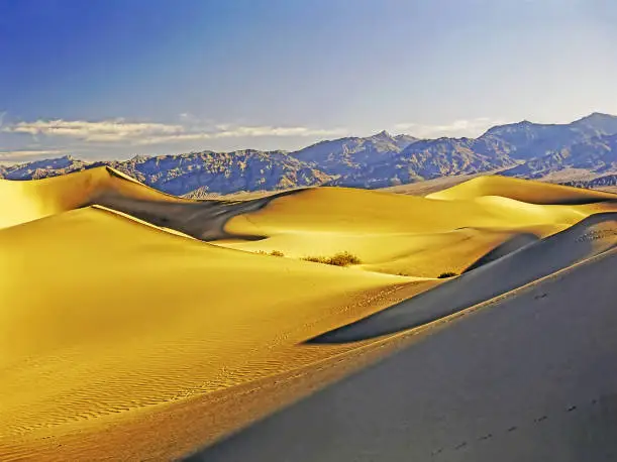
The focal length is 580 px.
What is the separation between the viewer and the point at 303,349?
11.1m

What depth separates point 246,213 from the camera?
5141 cm

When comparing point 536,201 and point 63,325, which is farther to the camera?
point 536,201

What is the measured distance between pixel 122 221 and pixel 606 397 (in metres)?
22.6

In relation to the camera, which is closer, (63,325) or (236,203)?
(63,325)

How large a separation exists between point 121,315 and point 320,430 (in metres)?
10.1

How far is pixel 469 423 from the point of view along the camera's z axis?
17.1 ft

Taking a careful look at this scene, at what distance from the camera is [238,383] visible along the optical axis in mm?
9290

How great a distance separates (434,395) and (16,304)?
12.9m

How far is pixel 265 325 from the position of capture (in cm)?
1339

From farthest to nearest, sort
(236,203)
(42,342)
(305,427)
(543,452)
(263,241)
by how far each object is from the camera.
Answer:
1. (236,203)
2. (263,241)
3. (42,342)
4. (305,427)
5. (543,452)

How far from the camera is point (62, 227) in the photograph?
23493 millimetres

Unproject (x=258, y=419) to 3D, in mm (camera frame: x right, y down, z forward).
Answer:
(-542, 2023, 6180)

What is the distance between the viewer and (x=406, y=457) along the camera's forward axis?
498cm

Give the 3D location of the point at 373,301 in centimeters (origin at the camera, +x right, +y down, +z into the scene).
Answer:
(169, 184, 1507)

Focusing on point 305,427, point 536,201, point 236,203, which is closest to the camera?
point 305,427

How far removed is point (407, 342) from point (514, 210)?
180 ft

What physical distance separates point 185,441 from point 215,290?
1039 centimetres

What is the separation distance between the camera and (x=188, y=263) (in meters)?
19.2

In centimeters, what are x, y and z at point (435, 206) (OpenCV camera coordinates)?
(1241, -241, 5611)

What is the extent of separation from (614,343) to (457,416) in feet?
6.05

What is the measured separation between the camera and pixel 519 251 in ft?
53.3

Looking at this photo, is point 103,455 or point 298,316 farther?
point 298,316
